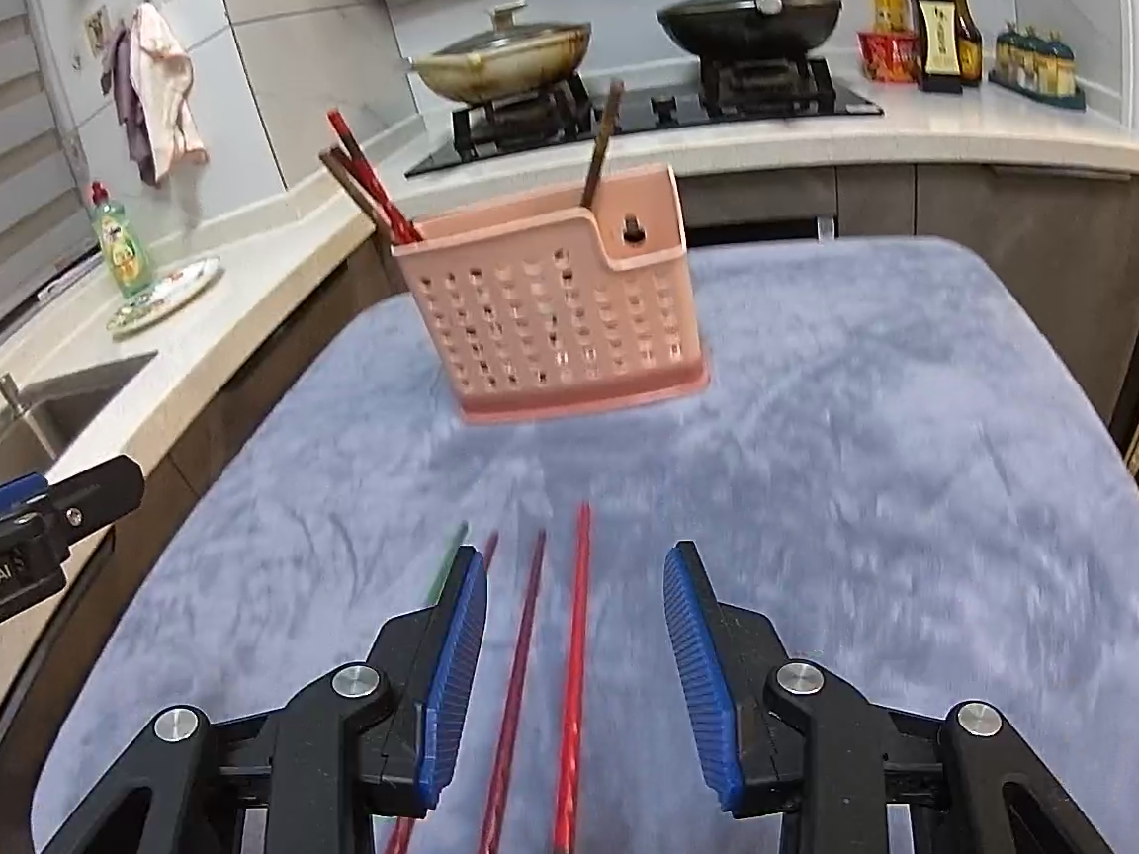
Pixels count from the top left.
Q1. Measured side to side, is the pink perforated utensil holder larger than 0.3m?
A1. no

Q2. How far is the pink perforated utensil holder @ x=551, y=303 located from the dish-soap bottle @ x=123, y=250?
A2. about 0.933m

Q3. what is distance of the dish-soap bottle @ x=123, y=250 to the camera
A3. about 0.841m

